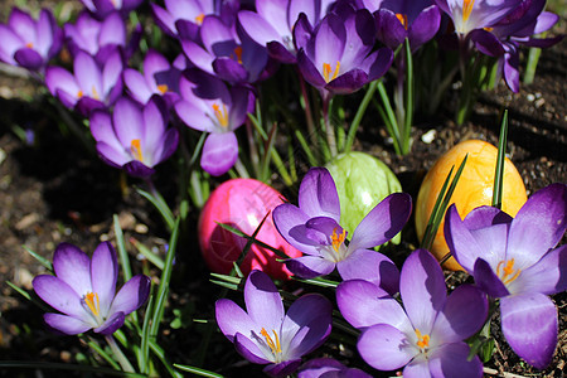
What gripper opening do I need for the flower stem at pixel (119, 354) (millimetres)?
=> 4 mm.
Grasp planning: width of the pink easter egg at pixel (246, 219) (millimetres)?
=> 47 mm.
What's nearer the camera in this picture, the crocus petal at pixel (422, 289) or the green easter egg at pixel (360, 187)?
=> The crocus petal.
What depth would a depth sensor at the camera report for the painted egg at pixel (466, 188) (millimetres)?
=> 338 mm.
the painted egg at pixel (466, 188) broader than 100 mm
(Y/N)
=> N.
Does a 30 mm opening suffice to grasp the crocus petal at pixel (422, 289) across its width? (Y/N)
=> Y.
